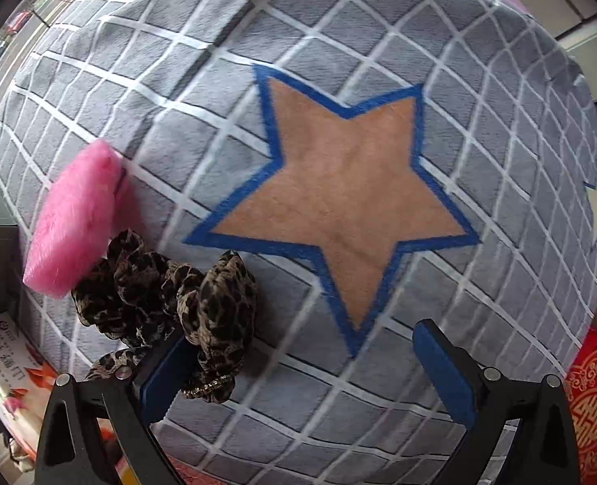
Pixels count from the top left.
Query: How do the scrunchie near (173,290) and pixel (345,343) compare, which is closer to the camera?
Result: scrunchie near (173,290)
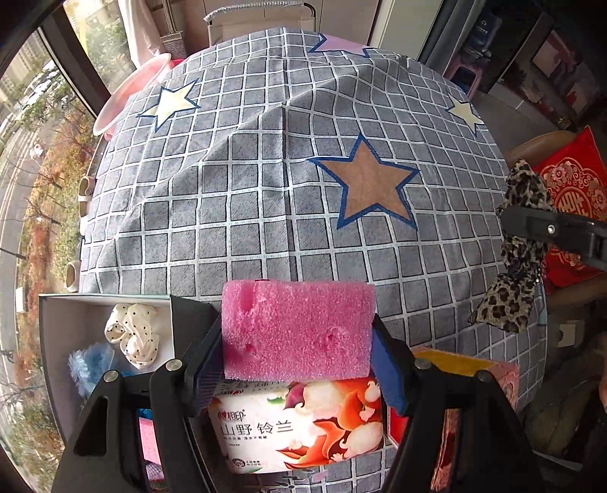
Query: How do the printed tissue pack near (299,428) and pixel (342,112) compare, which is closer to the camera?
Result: printed tissue pack near (299,428)
